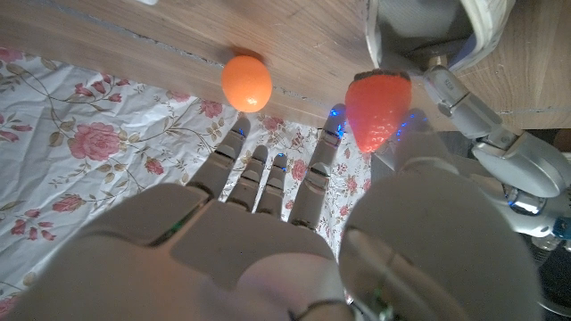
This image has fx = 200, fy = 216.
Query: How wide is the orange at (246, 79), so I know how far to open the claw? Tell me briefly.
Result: I'd put it at 6.8 cm.
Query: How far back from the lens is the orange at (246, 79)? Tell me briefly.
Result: It's 26.9 cm away.
